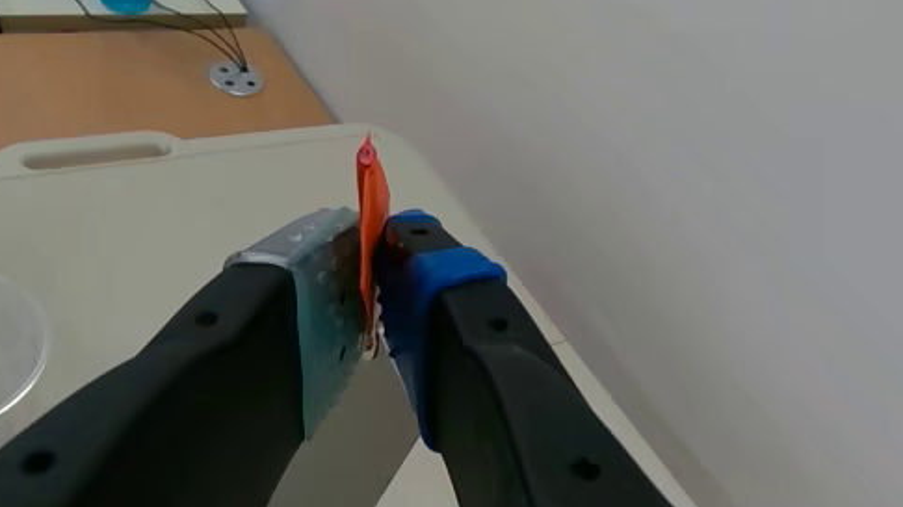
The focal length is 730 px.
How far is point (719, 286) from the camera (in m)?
0.61
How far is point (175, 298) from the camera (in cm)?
47.4
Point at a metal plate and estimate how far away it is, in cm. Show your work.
Location: (236, 82)
Endpoints: (209, 70), (262, 88)
Apparent size = √((262 - 209)² + (88 - 70)²) = 56 px
True size ≈ 7.5 cm
Distance = focal length × true size / apparent size = 730 × 7.5 / 56 = 97.8 cm
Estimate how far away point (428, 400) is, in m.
0.10
